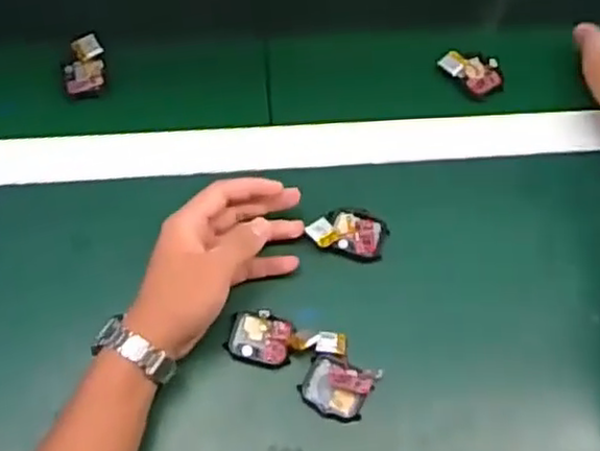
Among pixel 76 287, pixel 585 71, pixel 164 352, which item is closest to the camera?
pixel 164 352

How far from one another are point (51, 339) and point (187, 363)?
19.6 centimetres

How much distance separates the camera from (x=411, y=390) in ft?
1.715

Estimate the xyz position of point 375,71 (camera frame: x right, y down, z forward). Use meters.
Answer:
(0.066, -0.136, 0.642)

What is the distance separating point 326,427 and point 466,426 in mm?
100

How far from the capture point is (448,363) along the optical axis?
1.740ft

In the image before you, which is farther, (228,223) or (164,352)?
(228,223)

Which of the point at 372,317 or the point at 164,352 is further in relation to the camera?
the point at 372,317

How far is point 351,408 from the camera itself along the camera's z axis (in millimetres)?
510

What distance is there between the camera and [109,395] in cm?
46.1

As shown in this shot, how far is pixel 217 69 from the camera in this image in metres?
0.635

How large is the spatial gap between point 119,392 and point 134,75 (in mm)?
283

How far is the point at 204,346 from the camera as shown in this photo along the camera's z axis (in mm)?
521

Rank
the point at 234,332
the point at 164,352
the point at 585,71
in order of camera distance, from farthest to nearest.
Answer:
the point at 585,71 → the point at 234,332 → the point at 164,352

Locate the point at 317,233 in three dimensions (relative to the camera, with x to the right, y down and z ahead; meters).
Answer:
(0.013, 0.006, 0.551)

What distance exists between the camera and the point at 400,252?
0.556 meters

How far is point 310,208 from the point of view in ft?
1.906

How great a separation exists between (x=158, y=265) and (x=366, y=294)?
158mm

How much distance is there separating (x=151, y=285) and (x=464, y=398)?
234mm

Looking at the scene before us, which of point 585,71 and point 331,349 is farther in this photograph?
point 585,71

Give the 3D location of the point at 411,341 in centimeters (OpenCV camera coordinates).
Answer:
(8.2, 8.6, 53.7)

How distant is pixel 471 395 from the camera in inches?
20.52

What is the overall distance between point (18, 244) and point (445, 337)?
347 millimetres
